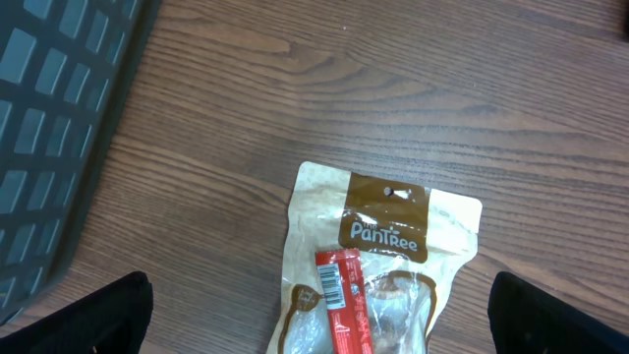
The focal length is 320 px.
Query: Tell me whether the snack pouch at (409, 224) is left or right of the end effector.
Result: right
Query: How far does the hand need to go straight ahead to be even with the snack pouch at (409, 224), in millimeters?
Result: roughly 144 mm
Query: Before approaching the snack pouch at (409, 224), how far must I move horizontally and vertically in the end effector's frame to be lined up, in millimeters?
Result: right by 76 mm, down by 75 mm
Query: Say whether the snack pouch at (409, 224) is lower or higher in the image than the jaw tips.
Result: higher
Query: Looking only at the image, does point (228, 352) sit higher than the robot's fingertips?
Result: no
